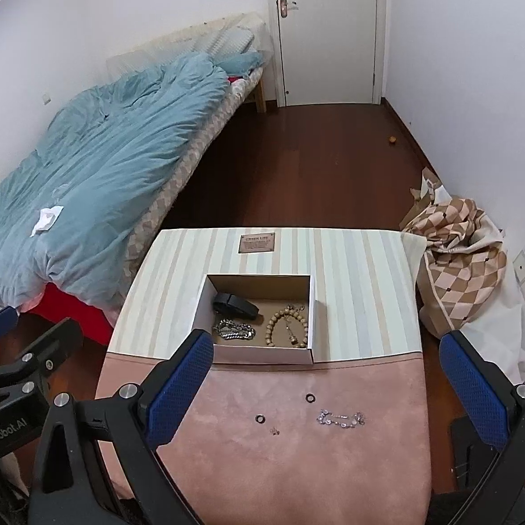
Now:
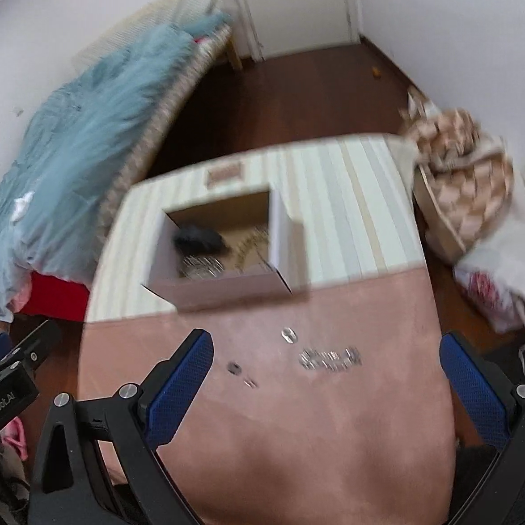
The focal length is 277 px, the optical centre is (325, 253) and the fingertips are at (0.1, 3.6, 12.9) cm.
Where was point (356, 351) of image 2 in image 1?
[362, 414]
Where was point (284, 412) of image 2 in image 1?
[300, 457]
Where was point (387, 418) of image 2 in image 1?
[381, 467]
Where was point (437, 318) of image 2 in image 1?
[426, 394]
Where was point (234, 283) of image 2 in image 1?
[268, 353]
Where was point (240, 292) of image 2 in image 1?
[272, 360]
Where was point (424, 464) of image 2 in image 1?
[406, 503]
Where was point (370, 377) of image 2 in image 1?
[372, 435]
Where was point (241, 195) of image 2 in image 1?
[281, 277]
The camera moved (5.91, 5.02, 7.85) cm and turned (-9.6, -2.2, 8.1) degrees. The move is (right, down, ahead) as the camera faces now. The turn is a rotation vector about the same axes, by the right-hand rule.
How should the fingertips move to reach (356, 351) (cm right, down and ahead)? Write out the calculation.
Same point in image 1: (362, 414)
Lens distortion: too large to triangulate
Depth by eye ≈ 29.3 cm
Right of the camera ≈ 3.4 cm
Down from the camera ≈ 10.8 cm
Offset = (right, down, depth) - fingertips = (3.4, 10.8, 29.3) - (0.1, 3.6, 12.9) = (3.3, 7.2, 16.4) cm
Between the fingers? no
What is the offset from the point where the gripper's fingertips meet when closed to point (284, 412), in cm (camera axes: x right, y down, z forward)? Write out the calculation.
Same point in image 1: (300, 457)
Lens distortion: too large to triangulate
Depth by eye ≈ 26.6 cm
Right of the camera ≈ -4.5 cm
Down from the camera ≈ 17.4 cm
Offset = (right, down, depth) - fingertips = (-4.5, 17.4, 26.6) - (0.1, 3.6, 12.9) = (-4.6, 13.8, 13.7) cm
Between the fingers? no
